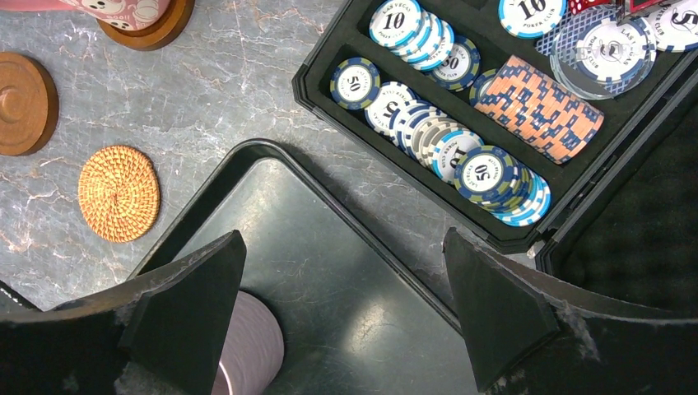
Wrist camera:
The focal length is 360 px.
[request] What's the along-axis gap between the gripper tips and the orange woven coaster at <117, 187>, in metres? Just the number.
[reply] 0.156
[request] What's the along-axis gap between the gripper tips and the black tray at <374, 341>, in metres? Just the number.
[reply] 0.021
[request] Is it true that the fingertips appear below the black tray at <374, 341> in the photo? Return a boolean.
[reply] false
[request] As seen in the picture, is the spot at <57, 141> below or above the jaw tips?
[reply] above
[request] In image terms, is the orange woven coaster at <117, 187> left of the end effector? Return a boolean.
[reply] true
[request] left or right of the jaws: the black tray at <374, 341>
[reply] right
